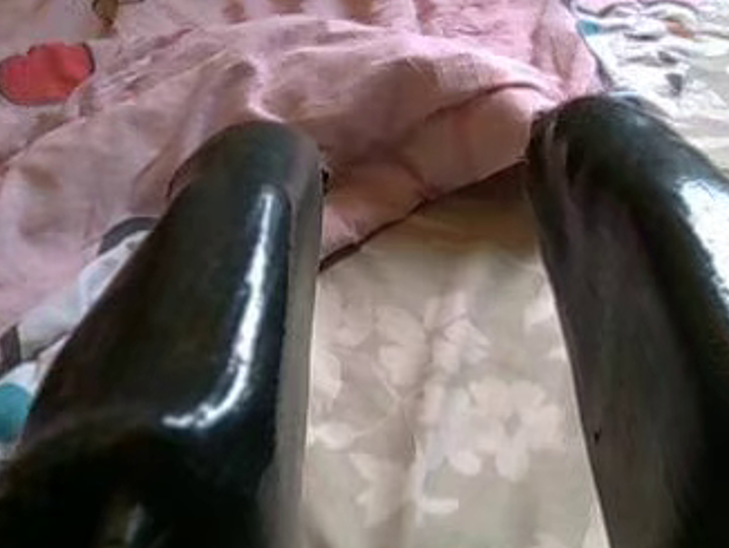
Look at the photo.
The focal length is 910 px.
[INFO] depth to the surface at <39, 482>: 2.7 inches
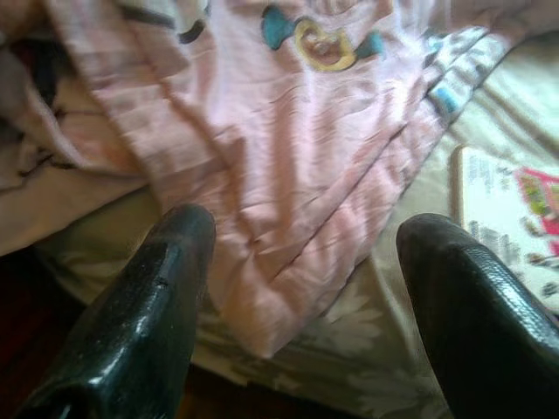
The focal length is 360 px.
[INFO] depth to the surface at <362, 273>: 11.0 inches
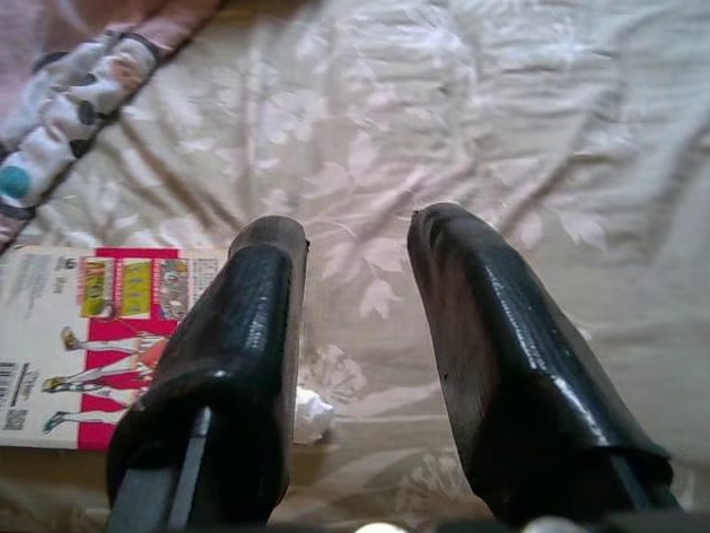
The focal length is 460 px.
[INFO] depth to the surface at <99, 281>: 13.8 inches
